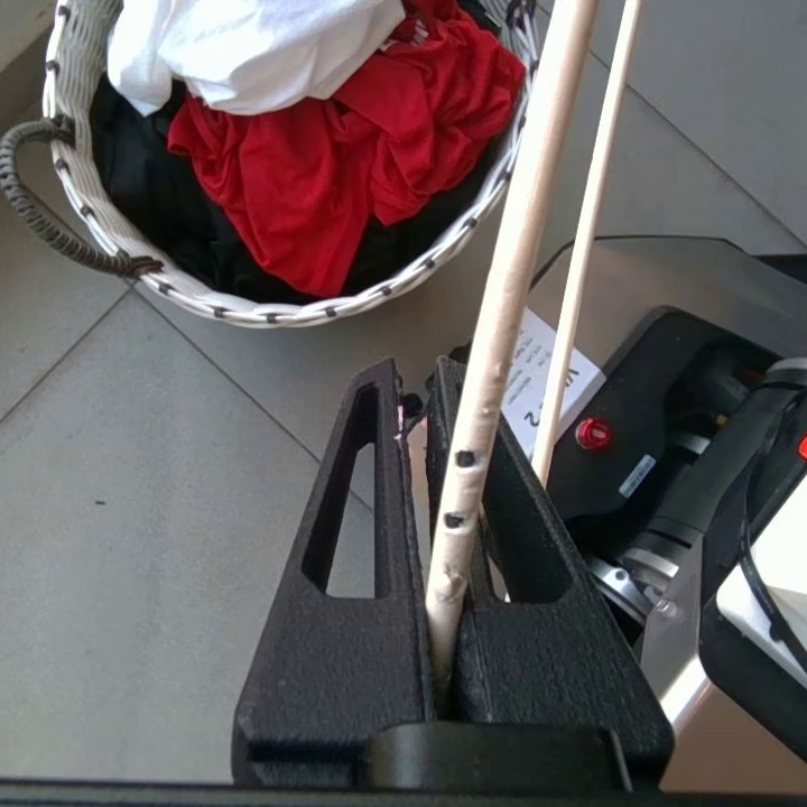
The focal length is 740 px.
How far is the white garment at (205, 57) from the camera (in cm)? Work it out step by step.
Actual size ≈ 17.2 cm
Opposite edges: (108, 57), (367, 57)
Size in pixels = 367 - 108 = 259 px
Depth = focal length * actual size / size in pixels = 740 * 17.2 / 259 = 49.1 cm
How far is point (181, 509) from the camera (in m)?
0.831
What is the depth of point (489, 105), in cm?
52.3
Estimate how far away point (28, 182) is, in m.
0.832
